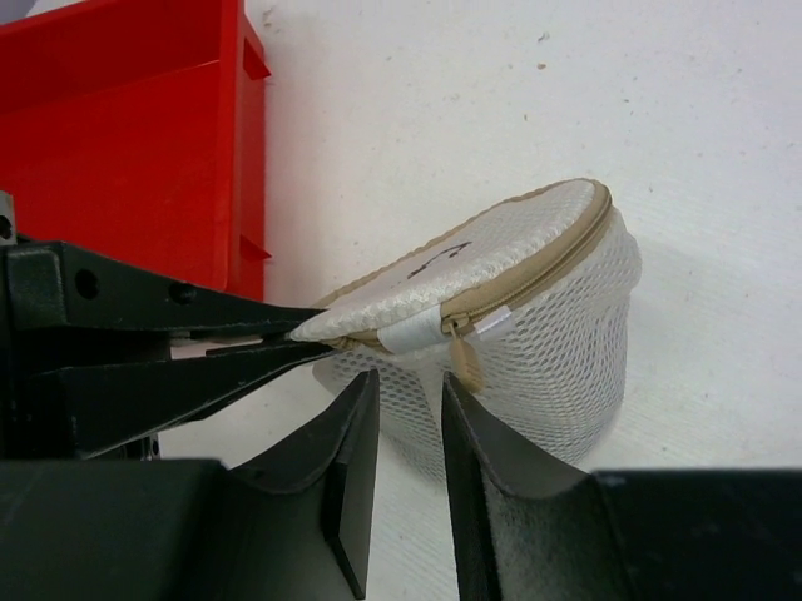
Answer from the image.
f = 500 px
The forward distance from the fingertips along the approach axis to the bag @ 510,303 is 18 mm.
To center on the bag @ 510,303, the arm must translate right.
